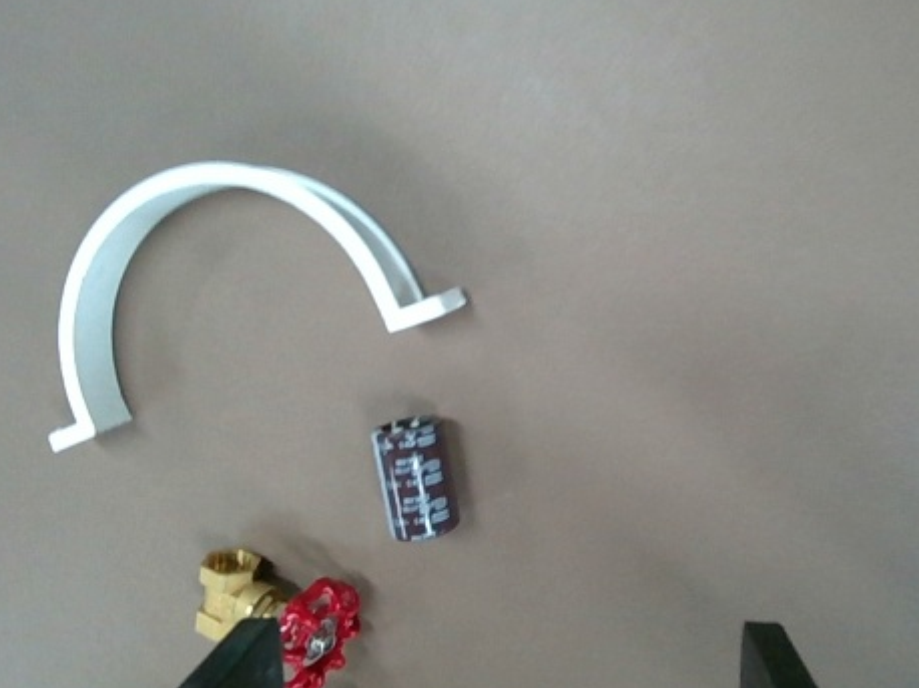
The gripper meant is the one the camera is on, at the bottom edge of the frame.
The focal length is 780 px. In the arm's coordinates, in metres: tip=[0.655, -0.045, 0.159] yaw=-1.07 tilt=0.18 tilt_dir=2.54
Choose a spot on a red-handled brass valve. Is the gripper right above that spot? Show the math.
Red-handled brass valve: at (310, 618)
Where the gripper would land: (598, 450)
Offset right in the picture ≈ -0.117 m
Offset up in the picture ≈ -0.065 m
Picture right, in the arm's axes = (cos(yaw), sin(yaw)) = (cos(-1.07), sin(-1.07)) = (0.480, -0.877)
Picture up, in the arm's axes = (-sin(yaw), cos(yaw)) = (0.877, 0.480)
Move = offset right * picture right + offset up * picture up = -0.117 * (0.480, -0.877) + (-0.065) * (0.877, 0.480) = (-0.113, 0.071) m
Target = tip + move = (0.655, -0.045) + (-0.113, 0.071) = (0.542, 0.026) m
Length of the move = sqrt((-0.113)^2 + 0.071^2) = 0.133 m
Lined up (within 0.02 m)? 0.133 >= 0.02, so no
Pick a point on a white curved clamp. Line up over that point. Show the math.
White curved clamp: at (89, 323)
Where the gripper would land: (598, 450)
Offset right in the picture ≈ -0.222 m
Offset up in the picture ≈ 0.057 m
Picture right, in the arm's axes = (cos(yaw), sin(yaw)) = (cos(-1.07), sin(-1.07)) = (0.480, -0.877)
Picture up, in the arm's axes = (-sin(yaw), cos(yaw)) = (0.877, 0.480)
Move = offset right * picture right + offset up * picture up = -0.222 * (0.480, -0.877) + 0.057 * (0.877, 0.480) = (-0.057, 0.222) m
Target = tip + move = (0.655, -0.045) + (-0.057, 0.222) = (0.598, 0.177) m
Length of the move = sqrt((-0.057)^2 + 0.222^2) = 0.229 m
Lined up already (within 0.02 m)? 0.229 >= 0.02, so no
